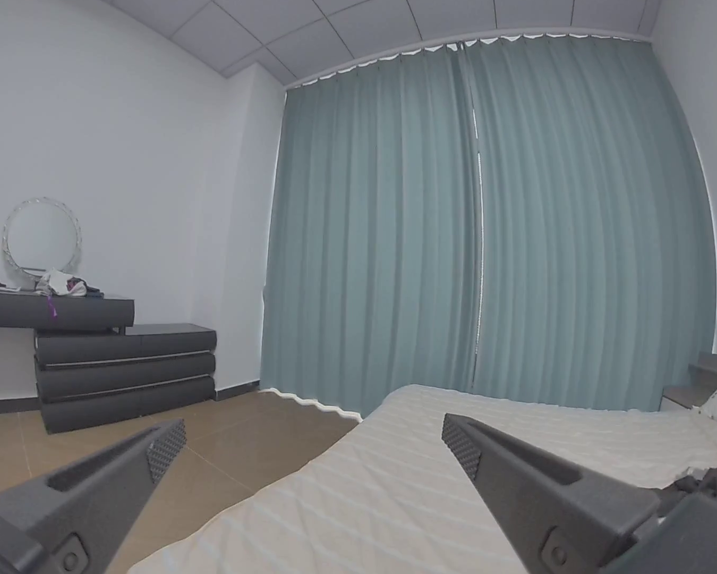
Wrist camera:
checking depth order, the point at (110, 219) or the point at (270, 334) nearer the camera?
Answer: The point at (110, 219)
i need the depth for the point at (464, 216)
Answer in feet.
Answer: 5.5 ft
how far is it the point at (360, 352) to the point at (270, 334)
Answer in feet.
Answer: 2.6 ft
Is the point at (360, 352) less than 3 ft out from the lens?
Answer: No
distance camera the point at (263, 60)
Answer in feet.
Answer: 6.4 ft
